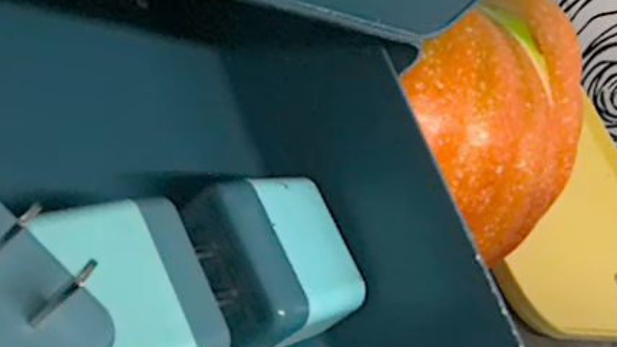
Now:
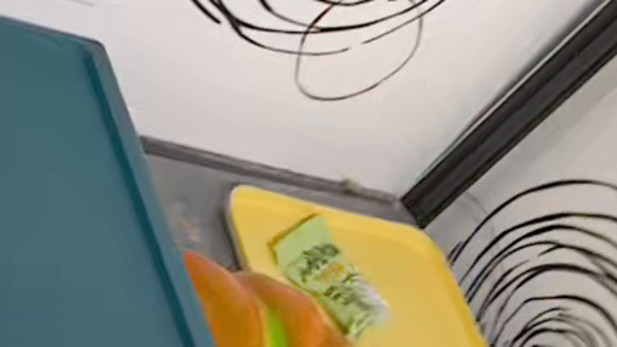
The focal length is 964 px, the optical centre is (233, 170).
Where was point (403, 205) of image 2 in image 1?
out of view
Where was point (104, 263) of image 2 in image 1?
out of view
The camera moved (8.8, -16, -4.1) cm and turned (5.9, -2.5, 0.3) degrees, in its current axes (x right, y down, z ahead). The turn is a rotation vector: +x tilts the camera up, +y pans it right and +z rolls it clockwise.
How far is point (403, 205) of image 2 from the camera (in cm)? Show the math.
Match in image 1: out of view, so can't triangulate
Estimated depth ≈ 101.2 cm
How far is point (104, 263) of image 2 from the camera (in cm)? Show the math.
Match in image 1: out of view, so can't triangulate
Estimated depth ≈ 30.5 cm
